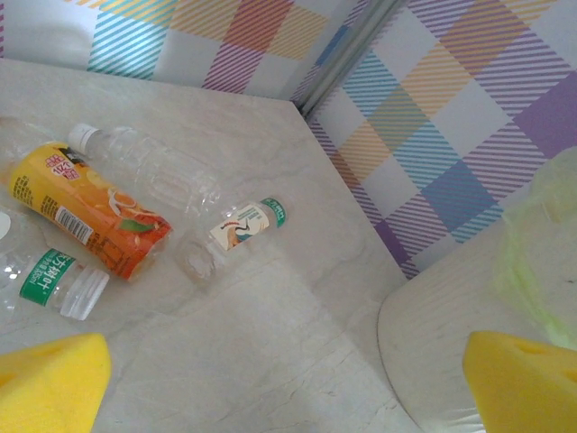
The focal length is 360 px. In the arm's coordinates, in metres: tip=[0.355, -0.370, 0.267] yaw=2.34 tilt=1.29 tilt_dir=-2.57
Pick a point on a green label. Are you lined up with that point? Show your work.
Green label: pixel (39, 286)
Where the gripper would land, going straight down: below the picture
Offset right in the picture ~ -0.079 m
Offset up in the picture ~ 0.101 m
Picture right, in the arm's axes = (cos(yaw), sin(yaw)) = (cos(2.34), sin(2.34)) = (-0.696, 0.718)
Picture up, in the arm's axes = (-sin(yaw), cos(yaw)) = (-0.718, -0.696)
Move = offset right * picture right + offset up * picture up = -0.079 * (-0.696, 0.718) + 0.101 * (-0.718, -0.696) = (-0.018, -0.127) m
Target = tip + move = (0.355, -0.370) + (-0.018, -0.127) = (0.337, -0.497) m
Length of the move = sqrt((-0.018)**2 + (-0.127)**2) = 0.128 m
Lined up (within 0.02 m)? 0.128 >= 0.02, so no
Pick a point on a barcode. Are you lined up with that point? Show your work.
Barcode: pixel (67, 218)
Where the gripper would land, going straight down: below the picture
Offset right in the picture ~ -0.086 m
Offset up in the picture ~ 0.163 m
Picture right, in the arm's axes = (cos(yaw), sin(yaw)) = (cos(2.34), sin(2.34)) = (-0.696, 0.718)
Picture up, in the arm's axes = (-sin(yaw), cos(yaw)) = (-0.718, -0.696)
Move = offset right * picture right + offset up * picture up = -0.086 * (-0.696, 0.718) + 0.163 * (-0.718, -0.696) = (-0.057, -0.175) m
Target = tip + move = (0.355, -0.370) + (-0.057, -0.175) = (0.298, -0.545) m
Length of the move = sqrt((-0.057)**2 + (-0.175)**2) = 0.184 m
Lined up (within 0.02 m)? 0.184 >= 0.02, so no
